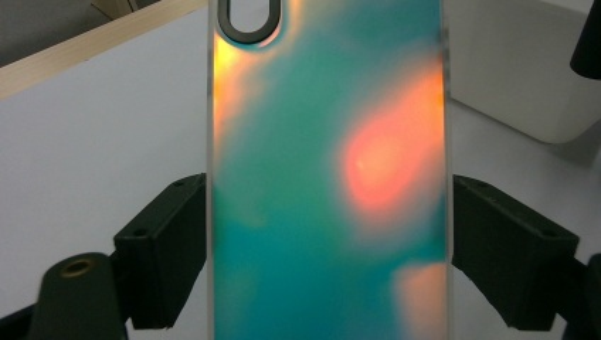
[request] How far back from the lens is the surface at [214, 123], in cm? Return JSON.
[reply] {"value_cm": 8.0}
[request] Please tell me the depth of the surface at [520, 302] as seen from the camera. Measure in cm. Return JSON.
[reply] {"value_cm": 6.8}
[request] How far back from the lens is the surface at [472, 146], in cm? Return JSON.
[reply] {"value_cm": 24.0}
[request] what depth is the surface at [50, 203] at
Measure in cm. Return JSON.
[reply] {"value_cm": 21.4}
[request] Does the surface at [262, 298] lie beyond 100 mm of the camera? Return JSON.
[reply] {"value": false}
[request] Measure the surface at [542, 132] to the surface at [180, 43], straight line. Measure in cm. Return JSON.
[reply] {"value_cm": 34.6}
